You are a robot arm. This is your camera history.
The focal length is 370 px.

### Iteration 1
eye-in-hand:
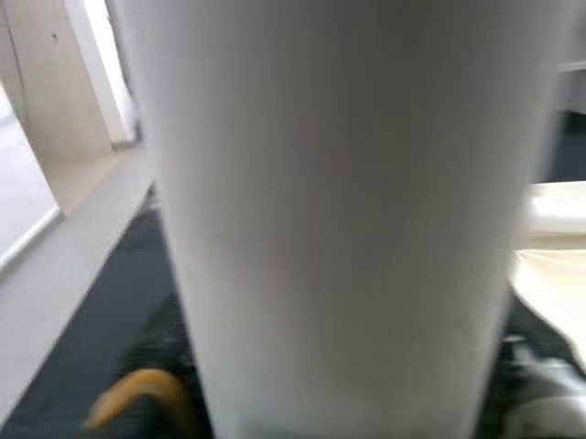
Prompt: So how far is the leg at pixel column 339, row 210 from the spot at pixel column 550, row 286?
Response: 312 millimetres

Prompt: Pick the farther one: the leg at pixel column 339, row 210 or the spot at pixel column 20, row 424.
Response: the spot at pixel column 20, row 424


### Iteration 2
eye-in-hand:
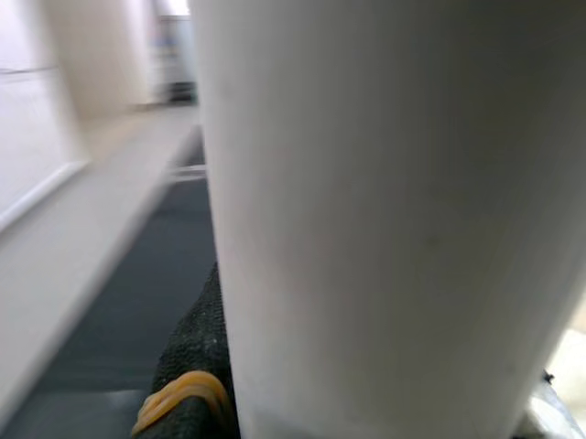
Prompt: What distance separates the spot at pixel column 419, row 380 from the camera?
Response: 55 millimetres


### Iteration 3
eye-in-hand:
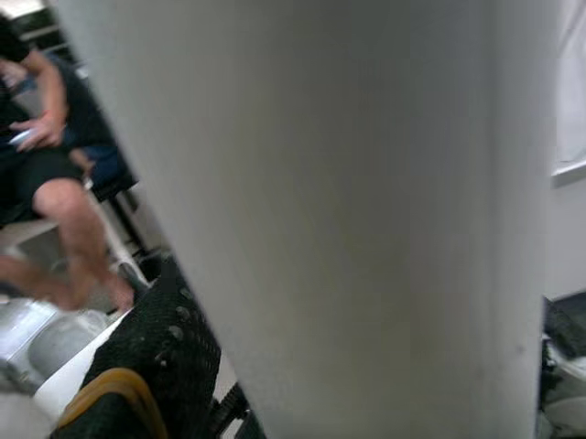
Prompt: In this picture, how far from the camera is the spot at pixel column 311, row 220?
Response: 45 millimetres

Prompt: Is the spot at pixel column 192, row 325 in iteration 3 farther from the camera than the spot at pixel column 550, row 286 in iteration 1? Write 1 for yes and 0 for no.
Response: 0


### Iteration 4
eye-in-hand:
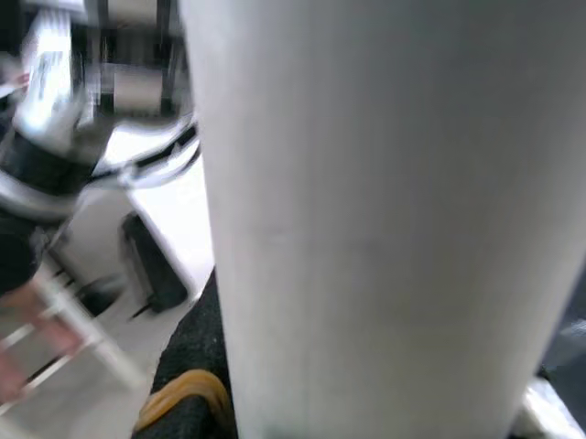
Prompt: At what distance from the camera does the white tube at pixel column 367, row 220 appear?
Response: 51 millimetres

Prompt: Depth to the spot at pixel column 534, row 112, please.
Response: 45 millimetres

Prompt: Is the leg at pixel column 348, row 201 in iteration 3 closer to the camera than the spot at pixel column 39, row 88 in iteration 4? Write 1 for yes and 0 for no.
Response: 1

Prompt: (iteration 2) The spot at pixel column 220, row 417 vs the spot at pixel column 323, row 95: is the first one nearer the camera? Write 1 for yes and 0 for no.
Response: 0

